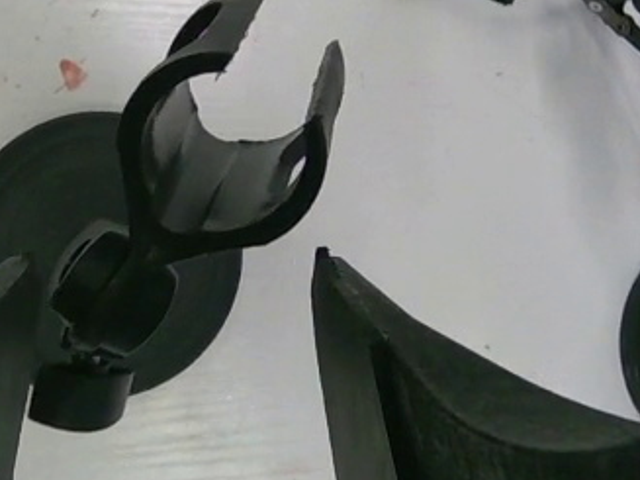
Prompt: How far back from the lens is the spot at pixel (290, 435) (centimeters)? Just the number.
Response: 33

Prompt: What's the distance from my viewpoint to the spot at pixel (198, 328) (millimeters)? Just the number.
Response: 311

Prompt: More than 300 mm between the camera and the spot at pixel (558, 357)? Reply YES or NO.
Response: YES

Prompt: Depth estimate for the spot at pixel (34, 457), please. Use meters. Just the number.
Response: 0.30

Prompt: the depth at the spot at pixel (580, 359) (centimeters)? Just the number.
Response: 37

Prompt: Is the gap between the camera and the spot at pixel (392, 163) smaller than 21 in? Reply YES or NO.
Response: YES

